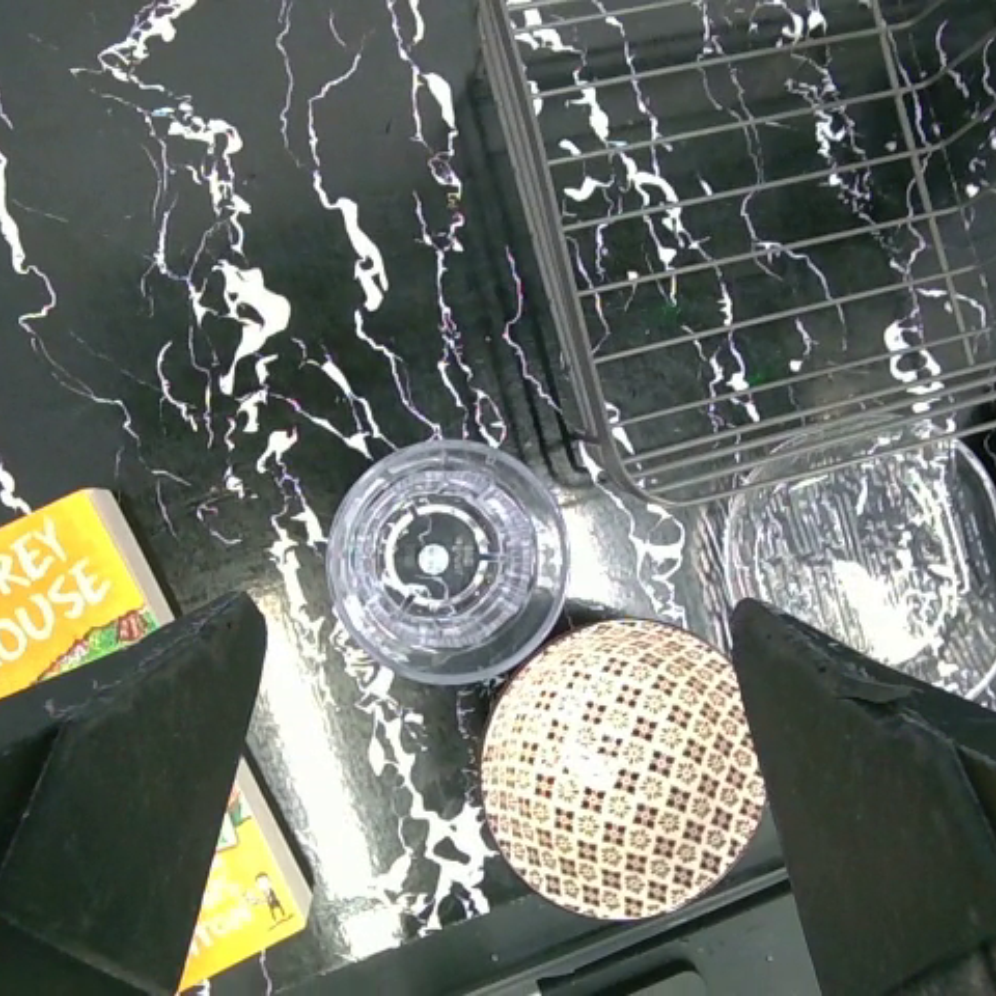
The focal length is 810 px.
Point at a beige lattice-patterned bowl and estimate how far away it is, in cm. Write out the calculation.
Pixel: (621, 779)
Endpoints: (581, 630), (654, 913)
Size in pixels = √((654 − 581)² + (913 − 630)²) = 292 px
Actual size ≈ 11.2 cm
Distance = focal length × actual size / size in pixels = 810 × 11.2 / 292 = 31.1 cm
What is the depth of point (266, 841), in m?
0.326
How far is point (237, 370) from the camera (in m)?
0.355
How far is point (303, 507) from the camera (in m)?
0.356
